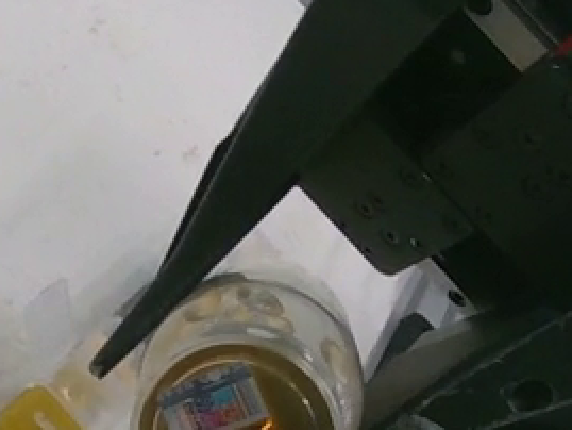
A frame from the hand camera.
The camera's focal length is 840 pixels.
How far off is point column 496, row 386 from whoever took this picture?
Around 0.179 m
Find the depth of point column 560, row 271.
Around 0.188 m
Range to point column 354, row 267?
Around 0.553 m
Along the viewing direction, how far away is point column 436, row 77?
Around 0.192 m
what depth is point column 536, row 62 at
Around 0.160 m
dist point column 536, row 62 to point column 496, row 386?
Around 0.065 m
